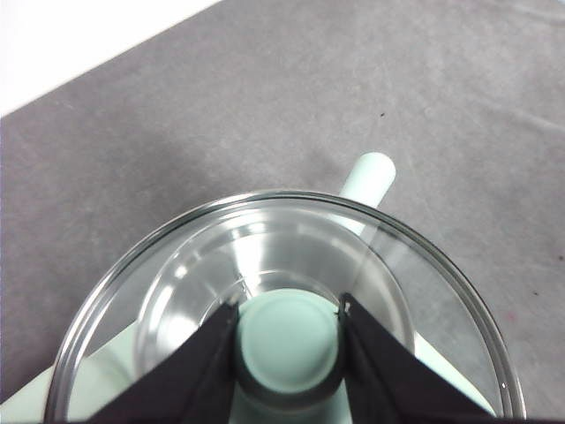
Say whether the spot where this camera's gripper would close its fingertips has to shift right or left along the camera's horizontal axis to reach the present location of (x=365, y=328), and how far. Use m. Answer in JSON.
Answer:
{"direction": "right", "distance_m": 0.017}

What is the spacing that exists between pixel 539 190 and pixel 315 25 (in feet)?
1.142

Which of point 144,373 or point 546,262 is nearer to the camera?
point 144,373

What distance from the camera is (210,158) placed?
17.41 inches

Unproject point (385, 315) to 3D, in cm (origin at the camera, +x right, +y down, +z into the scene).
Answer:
(4.2, 4.5, 17.4)

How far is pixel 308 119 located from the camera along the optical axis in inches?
18.65

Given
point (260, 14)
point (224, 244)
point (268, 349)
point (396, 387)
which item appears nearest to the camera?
point (396, 387)

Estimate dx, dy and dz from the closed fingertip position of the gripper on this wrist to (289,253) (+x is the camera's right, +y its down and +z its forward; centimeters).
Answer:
(-0.1, -1.1, 6.0)

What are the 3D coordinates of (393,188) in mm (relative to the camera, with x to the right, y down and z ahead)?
(113, -26, 436)

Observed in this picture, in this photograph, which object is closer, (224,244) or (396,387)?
(396,387)

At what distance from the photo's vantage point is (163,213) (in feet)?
1.343

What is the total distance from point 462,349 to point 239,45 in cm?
43.4

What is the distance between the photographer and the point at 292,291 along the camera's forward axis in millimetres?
113

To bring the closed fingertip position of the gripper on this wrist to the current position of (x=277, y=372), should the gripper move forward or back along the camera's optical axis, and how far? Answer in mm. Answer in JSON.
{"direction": "back", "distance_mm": 23}

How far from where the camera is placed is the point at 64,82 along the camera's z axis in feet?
1.569

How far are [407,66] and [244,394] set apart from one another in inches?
19.92

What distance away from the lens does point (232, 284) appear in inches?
7.06

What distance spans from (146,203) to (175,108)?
0.419ft

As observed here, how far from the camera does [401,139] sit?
467 millimetres

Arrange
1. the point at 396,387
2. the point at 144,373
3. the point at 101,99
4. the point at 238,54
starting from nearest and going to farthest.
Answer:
the point at 396,387 < the point at 144,373 < the point at 101,99 < the point at 238,54

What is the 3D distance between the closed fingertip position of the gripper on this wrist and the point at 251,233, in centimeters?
6.3

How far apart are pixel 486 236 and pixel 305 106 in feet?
0.815

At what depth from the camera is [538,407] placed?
1.125ft

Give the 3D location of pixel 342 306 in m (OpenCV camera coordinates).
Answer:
(0.015, 0.026, 0.110)

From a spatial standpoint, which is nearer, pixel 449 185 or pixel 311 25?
pixel 449 185

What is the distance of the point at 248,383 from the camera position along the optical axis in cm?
10.2

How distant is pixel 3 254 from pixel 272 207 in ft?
1.093
